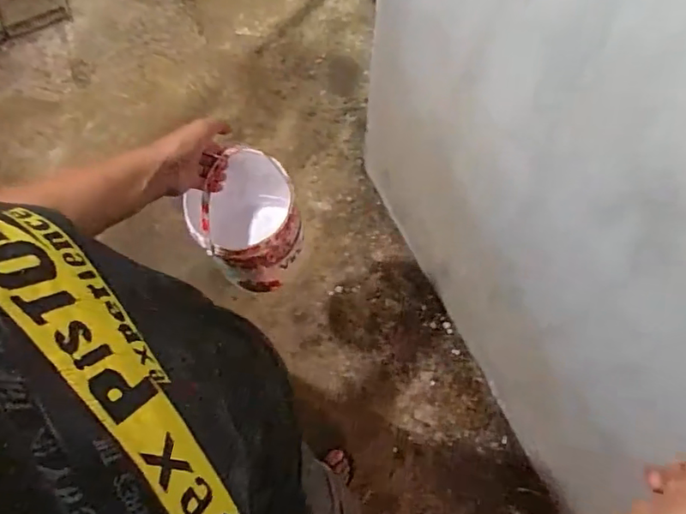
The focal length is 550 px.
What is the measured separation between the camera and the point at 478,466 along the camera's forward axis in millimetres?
1395

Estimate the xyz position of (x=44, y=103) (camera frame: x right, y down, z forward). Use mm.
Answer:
(-1040, -536, 1875)

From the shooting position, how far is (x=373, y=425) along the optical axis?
1.448 meters

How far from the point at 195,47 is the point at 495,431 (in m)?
1.609

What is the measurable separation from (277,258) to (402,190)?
55.0cm

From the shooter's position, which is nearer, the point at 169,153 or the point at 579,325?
the point at 169,153

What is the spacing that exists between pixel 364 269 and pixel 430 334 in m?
0.255

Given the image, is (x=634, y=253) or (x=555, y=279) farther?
(x=555, y=279)

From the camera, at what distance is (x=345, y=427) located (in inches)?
57.13

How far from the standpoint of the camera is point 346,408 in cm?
146.0

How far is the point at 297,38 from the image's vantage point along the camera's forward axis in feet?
6.197

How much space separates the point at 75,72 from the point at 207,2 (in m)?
0.558

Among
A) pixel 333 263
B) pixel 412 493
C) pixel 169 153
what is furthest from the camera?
pixel 333 263

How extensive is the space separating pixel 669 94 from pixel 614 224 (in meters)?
0.174

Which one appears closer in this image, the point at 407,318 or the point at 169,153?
the point at 169,153

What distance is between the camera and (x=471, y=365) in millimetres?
1455

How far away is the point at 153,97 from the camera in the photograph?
1.898m

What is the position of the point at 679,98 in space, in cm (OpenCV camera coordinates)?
(31.3, -14.8, 52.8)

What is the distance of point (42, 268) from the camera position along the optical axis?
28.7 centimetres

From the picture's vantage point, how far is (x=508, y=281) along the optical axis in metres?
1.097

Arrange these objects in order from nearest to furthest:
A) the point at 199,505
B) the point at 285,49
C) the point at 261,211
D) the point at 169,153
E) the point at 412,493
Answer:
the point at 199,505 → the point at 169,153 → the point at 261,211 → the point at 412,493 → the point at 285,49

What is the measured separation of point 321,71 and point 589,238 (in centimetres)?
132.3

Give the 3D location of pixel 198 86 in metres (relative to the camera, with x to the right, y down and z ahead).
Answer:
(-0.508, -0.597, 1.915)
